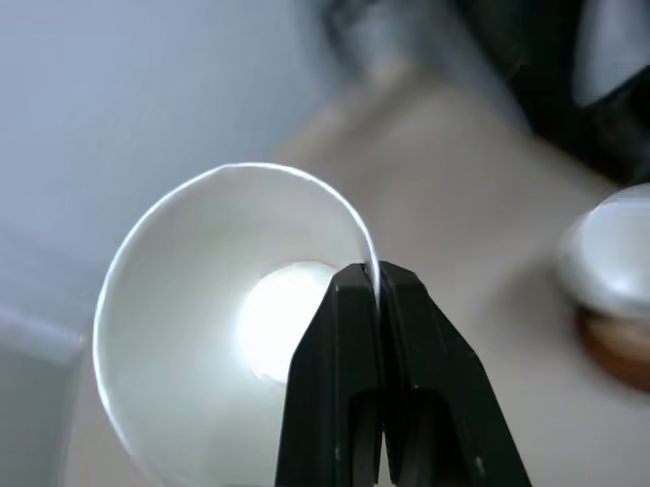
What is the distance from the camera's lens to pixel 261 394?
14.2cm

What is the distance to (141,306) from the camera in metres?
0.11

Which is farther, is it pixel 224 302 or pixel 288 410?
pixel 224 302

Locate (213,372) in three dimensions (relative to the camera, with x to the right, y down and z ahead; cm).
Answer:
(-3.7, 4.3, 13.4)

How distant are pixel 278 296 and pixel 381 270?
0.254ft

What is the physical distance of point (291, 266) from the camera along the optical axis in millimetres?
159

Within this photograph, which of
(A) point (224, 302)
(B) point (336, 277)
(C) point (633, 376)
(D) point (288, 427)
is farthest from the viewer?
(C) point (633, 376)

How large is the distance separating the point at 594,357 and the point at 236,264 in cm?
28.4

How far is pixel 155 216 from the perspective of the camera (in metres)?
0.10

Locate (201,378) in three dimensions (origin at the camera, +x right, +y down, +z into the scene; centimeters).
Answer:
(-3.9, 4.2, 12.6)

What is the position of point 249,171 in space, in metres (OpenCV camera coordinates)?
(-0.019, -0.019, 0.103)

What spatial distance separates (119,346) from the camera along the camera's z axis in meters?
0.10

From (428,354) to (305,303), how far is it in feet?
0.30

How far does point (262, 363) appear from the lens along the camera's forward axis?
5.99 inches

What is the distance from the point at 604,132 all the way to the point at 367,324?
3.409ft

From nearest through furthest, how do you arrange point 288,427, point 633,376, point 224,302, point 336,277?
point 288,427 < point 336,277 < point 224,302 < point 633,376

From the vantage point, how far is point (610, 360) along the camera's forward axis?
28.1cm

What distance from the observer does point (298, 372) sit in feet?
0.21

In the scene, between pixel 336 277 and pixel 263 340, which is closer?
pixel 336 277

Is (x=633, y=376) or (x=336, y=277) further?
(x=633, y=376)

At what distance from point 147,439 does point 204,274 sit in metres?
0.06

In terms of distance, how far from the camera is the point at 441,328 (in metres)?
0.07

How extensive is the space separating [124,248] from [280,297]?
6.9 cm
